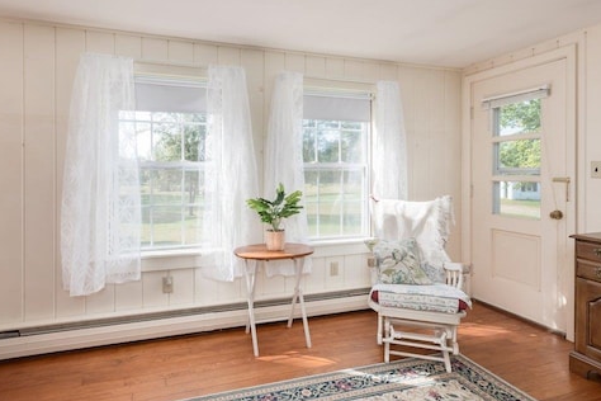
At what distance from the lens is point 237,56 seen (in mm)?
3158

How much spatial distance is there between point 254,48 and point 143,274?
6.78ft

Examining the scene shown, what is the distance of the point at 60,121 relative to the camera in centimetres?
266

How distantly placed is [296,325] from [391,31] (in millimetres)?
2534

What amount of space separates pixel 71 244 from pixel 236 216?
1.21 meters

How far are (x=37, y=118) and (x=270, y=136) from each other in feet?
5.72

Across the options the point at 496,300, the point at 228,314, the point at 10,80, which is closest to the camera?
the point at 10,80

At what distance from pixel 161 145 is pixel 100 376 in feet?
5.56

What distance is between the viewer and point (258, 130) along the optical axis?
3265 millimetres

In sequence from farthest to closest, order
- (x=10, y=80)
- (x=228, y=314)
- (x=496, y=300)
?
(x=496, y=300), (x=228, y=314), (x=10, y=80)

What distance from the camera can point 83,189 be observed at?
2634 mm

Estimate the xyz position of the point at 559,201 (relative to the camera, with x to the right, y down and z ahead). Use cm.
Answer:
(209, 0, 330)

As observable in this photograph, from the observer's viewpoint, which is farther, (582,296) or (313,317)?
(313,317)

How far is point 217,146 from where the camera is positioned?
3.03 m

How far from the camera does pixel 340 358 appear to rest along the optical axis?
110 inches

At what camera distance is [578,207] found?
3.17m

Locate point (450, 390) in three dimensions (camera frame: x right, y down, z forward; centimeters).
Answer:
(89, 113, 243)

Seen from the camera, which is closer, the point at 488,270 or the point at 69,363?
the point at 69,363

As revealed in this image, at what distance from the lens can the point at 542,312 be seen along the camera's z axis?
136 inches

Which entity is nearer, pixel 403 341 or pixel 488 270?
pixel 403 341

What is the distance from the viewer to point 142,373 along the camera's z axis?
252cm

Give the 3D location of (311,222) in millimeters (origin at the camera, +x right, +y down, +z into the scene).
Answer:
(86, 202, 3591)

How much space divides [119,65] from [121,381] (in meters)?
2.17
